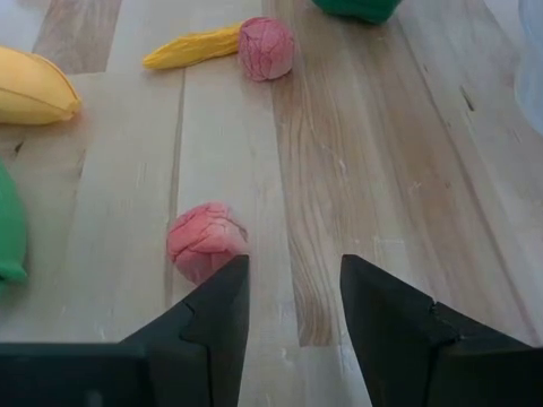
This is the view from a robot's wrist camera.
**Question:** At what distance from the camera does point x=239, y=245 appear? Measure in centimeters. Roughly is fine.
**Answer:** 12

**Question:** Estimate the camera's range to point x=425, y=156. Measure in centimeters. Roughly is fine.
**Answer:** 16

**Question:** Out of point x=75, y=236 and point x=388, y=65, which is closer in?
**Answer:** point x=75, y=236

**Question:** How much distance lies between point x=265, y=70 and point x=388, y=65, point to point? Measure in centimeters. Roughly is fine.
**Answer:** 7

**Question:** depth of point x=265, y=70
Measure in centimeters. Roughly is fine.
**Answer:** 18

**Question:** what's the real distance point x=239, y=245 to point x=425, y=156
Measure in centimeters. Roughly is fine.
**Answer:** 10

